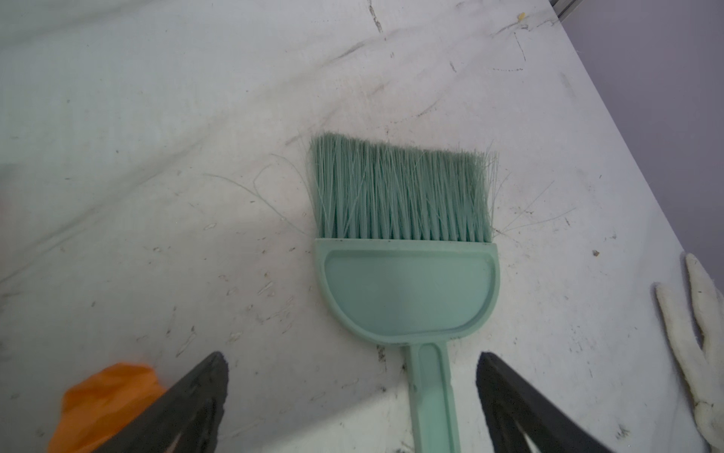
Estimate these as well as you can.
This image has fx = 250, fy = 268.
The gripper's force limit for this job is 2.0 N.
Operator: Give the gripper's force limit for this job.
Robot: 2.0 N
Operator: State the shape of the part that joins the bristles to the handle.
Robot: Roughly a half-circle, flat along the bristles
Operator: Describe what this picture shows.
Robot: A mint-green hand brush lies on a dirty, pale marble-patterned surface between two dark gripper tips, with an orange object at the lower left and a pale, branching object at the right edge.
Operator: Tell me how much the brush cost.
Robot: The photo can't show what the brush cost.
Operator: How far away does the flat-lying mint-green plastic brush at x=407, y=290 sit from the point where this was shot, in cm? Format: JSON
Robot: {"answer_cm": 15.2}
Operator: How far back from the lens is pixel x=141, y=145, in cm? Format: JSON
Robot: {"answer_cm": 13.0}
